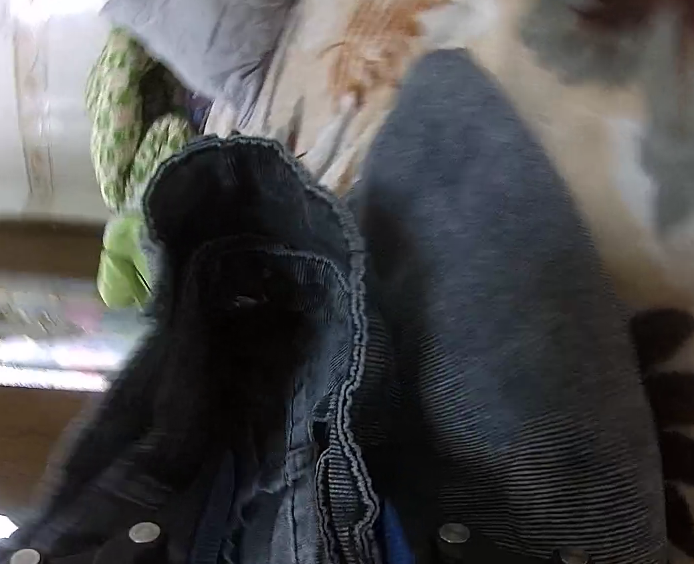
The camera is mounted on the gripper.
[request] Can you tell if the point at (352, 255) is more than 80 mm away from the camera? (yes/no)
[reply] Yes.
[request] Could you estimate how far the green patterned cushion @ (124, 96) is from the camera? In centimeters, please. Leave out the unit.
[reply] 62.9
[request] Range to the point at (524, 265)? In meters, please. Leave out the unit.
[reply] 0.105
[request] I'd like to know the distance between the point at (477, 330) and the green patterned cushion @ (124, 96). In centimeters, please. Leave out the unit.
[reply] 77.0
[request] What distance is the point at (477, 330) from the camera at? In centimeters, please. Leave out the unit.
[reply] 11.2
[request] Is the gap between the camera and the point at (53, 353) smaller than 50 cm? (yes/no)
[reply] No.
